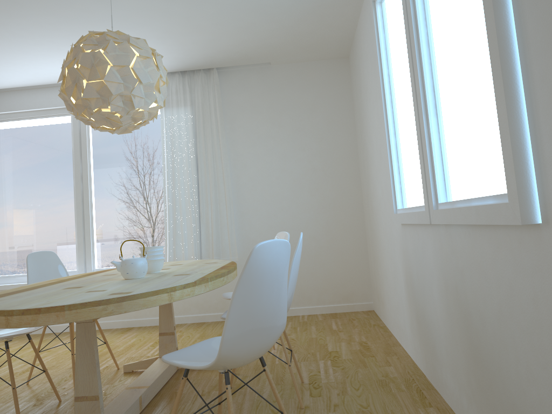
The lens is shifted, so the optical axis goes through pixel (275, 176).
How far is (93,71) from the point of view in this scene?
264cm

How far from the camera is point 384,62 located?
125 inches

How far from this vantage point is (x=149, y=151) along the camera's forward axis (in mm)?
5339

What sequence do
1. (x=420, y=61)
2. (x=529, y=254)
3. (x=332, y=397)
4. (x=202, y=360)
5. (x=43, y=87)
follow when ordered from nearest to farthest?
(x=529, y=254) → (x=202, y=360) → (x=420, y=61) → (x=332, y=397) → (x=43, y=87)

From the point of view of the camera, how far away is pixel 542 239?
4.22 ft

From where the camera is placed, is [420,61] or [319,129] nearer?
[420,61]

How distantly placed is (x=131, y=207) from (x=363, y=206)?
2536 millimetres

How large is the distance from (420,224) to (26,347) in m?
3.87

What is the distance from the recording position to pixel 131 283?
7.69ft

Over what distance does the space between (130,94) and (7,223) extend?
3.59 meters

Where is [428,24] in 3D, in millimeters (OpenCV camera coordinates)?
(709, -707, 2212)

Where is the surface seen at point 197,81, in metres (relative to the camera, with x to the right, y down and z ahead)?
(-0.86, -1.05, 5.23)

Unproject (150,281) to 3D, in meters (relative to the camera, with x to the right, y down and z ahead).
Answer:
(-0.62, 0.52, 2.35)

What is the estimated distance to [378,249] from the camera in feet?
14.0

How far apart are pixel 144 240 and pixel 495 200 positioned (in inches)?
172

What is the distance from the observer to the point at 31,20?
3748 mm

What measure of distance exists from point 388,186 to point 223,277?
1.53 metres

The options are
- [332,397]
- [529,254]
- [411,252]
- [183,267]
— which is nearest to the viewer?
[529,254]

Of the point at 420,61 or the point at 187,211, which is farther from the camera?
the point at 187,211

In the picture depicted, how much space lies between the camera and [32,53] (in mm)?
4391

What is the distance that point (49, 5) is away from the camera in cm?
353

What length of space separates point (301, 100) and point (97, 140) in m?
2.34

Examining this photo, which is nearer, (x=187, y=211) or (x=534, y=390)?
(x=534, y=390)
